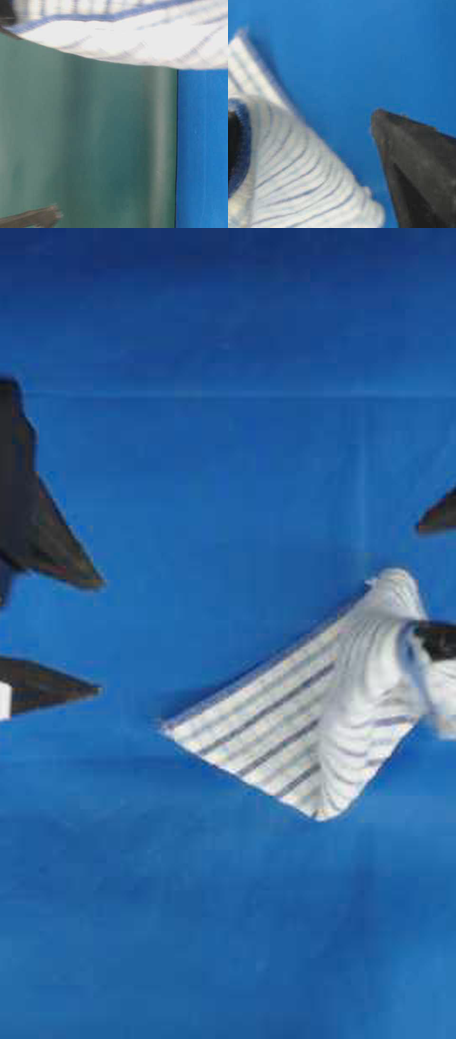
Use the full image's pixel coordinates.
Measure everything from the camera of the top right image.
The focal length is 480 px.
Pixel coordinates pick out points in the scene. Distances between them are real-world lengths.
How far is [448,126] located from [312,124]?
0.12 metres

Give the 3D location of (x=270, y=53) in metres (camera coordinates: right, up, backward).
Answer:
(-0.064, 0.054, -0.430)

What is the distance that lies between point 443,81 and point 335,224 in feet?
0.52

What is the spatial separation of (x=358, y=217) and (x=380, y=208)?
0.071 ft

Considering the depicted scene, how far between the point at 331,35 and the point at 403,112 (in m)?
0.10

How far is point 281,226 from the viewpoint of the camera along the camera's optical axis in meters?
0.39

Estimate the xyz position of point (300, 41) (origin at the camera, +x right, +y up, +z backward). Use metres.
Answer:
(-0.037, 0.066, -0.435)

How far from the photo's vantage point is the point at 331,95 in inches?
16.93

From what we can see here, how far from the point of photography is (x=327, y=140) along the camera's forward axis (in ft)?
1.38

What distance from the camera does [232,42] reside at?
16.72 inches

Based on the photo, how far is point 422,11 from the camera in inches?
17.48

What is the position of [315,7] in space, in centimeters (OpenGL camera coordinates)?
(-2.5, 9.8, -44.1)

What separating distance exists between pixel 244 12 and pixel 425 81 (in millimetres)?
176

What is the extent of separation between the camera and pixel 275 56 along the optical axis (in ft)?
1.41

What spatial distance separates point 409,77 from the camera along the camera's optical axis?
43.7cm

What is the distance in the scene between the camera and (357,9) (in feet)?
1.46

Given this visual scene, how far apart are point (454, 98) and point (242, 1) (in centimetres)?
21.1

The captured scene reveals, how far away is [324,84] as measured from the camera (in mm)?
431
